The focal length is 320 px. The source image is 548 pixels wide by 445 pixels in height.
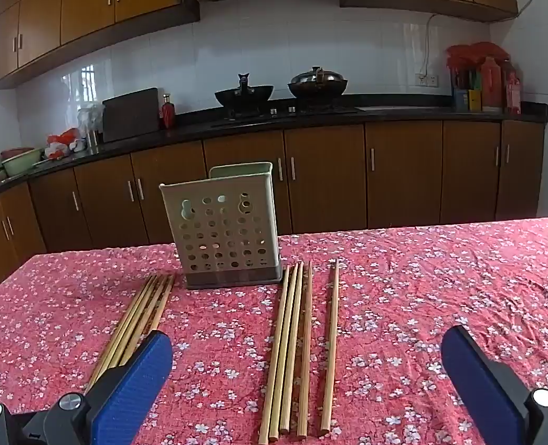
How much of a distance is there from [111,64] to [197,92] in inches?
27.18

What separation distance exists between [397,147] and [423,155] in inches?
5.78

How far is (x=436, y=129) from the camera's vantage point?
55.43 inches

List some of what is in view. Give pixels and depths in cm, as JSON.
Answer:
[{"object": "red floral tablecloth", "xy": [506, 328], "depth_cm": 25.4}, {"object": "pale green perforated utensil holder", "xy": [224, 225], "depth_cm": 38.0}]

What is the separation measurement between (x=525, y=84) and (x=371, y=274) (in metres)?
2.031

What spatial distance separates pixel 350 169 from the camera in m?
1.498

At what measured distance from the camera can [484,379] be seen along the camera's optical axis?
0.066 metres

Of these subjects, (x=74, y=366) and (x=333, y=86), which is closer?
(x=74, y=366)

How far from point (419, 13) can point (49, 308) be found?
2.370 m

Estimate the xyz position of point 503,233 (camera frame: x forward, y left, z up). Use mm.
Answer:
(459, -395, -15)

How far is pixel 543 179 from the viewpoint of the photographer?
1.451 m

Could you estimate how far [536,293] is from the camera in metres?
0.294

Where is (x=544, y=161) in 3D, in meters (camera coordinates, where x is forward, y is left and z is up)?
(1.421, -1.600, 0.396)

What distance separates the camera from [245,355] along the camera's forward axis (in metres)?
0.288

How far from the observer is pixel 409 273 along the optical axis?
388 millimetres

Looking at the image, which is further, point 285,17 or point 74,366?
point 285,17

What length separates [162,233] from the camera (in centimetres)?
161.5

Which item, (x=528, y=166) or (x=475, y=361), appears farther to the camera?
(x=528, y=166)
